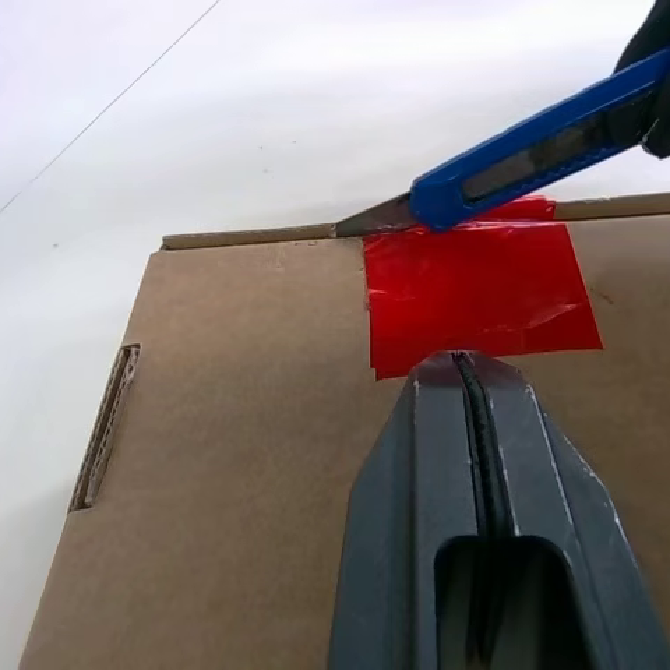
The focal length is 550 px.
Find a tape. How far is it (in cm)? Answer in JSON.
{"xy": [478, 293], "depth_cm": 12.4}
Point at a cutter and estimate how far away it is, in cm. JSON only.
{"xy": [531, 148], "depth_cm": 12.5}
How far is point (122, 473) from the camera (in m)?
0.098
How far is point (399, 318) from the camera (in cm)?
12.0
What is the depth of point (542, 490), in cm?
6.1
